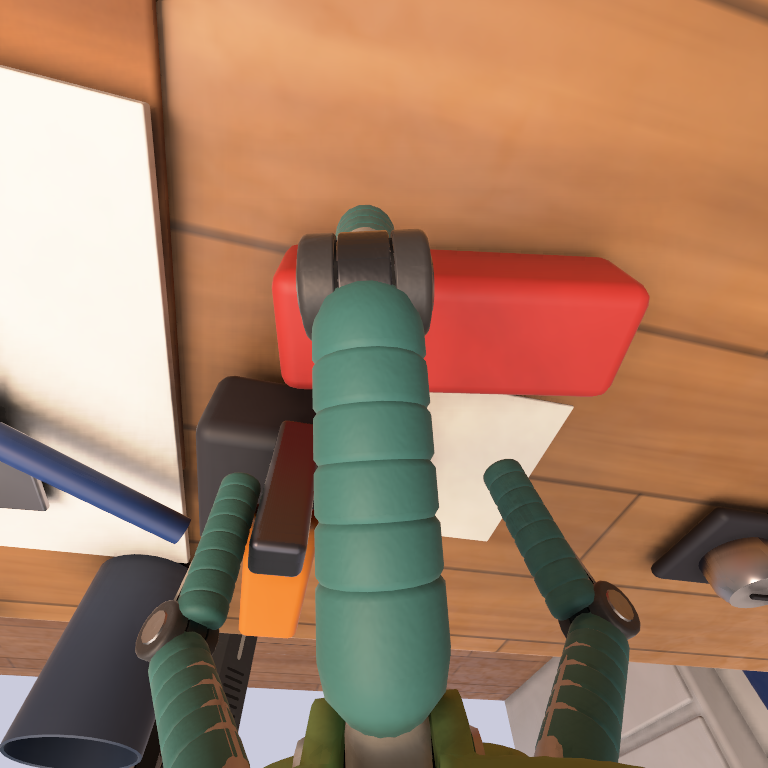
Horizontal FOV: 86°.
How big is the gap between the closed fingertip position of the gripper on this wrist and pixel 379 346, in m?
0.090

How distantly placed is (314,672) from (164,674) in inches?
109.82

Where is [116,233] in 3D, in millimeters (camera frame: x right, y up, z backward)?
(-108, 61, -165)

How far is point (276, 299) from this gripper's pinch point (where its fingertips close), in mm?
61

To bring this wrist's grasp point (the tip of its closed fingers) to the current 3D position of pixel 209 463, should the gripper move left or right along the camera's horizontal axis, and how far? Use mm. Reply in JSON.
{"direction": "left", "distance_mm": 75}

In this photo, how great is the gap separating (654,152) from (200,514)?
0.262 m

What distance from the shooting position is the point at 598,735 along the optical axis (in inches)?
3.05

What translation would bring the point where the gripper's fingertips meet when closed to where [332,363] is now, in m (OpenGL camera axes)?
(-0.003, 0.012, 0.089)

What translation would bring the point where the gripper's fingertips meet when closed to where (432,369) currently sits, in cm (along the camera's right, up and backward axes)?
(2.3, 1.6, -4.0)

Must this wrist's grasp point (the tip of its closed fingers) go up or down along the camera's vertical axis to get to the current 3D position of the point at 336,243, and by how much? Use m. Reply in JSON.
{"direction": "up", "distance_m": 0.027}

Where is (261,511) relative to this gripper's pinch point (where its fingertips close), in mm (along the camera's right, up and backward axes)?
(-38, -32, -2)

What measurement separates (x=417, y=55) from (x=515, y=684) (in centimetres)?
323.2

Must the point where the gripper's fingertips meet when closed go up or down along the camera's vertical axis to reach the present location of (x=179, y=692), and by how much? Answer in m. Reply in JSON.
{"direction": "down", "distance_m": 0.057}

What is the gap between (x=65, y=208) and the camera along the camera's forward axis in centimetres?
15.9

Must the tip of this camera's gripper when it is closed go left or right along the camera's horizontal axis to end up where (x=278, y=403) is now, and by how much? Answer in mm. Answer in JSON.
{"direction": "left", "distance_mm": 47}

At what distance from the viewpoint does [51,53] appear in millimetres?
139

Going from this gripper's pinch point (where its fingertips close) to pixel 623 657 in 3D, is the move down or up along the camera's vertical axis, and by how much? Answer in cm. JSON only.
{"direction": "down", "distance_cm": 5.4}

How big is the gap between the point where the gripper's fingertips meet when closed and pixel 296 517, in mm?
43

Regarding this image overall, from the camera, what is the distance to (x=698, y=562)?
0.319 meters

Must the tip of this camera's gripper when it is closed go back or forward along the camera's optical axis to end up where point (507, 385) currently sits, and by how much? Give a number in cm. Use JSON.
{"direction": "forward", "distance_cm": 4.6}
